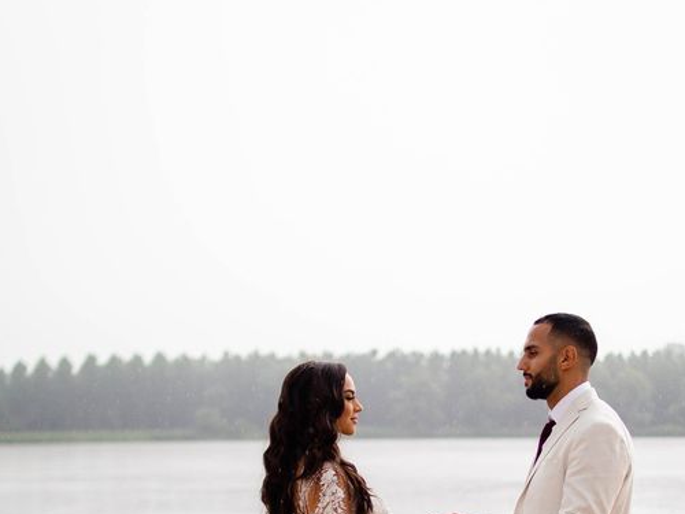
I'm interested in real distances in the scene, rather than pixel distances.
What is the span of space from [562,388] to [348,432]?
27.2 inches

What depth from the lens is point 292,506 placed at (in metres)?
4.01

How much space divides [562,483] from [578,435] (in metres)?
0.18

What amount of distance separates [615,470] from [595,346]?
1.46 ft

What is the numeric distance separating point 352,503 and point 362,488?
6cm

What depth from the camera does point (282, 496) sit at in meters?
4.01

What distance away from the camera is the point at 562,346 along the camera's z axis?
4.10 meters

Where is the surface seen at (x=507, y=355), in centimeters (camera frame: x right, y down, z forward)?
(936, 559, 7473)

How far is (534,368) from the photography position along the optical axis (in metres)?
4.12

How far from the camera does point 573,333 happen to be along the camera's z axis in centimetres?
409

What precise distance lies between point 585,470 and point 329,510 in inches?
30.3

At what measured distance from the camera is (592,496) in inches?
153

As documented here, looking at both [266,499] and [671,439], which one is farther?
[671,439]

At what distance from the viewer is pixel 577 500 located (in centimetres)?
389

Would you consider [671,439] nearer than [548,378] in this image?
No

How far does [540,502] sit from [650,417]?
2613 inches

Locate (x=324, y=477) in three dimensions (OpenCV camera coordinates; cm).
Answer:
(-6, 66, 393)

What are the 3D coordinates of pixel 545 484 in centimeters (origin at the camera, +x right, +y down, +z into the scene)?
(62, 70, 404)

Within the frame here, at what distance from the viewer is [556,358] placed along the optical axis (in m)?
4.11

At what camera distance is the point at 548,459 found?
406cm
